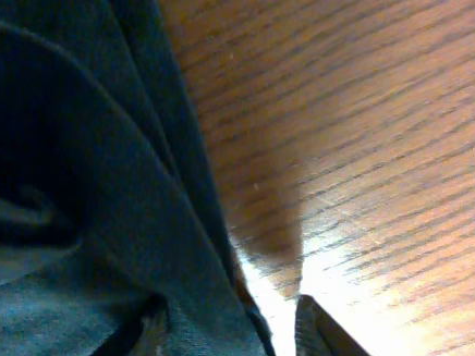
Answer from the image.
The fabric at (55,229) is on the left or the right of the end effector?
left
